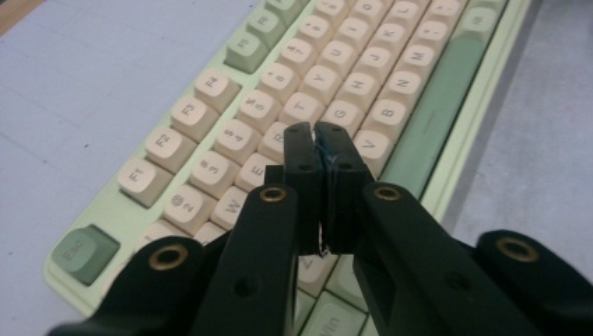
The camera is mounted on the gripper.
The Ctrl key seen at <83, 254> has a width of 2 centimeters.
